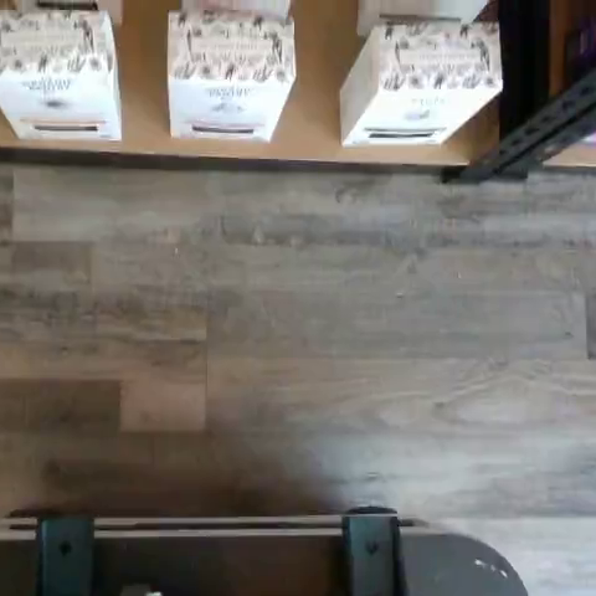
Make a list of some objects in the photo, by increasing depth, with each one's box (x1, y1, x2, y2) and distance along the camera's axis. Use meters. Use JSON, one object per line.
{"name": "white floral box", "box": [168, 11, 296, 140], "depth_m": 0.715}
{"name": "white floral box", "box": [340, 21, 503, 147], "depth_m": 0.724}

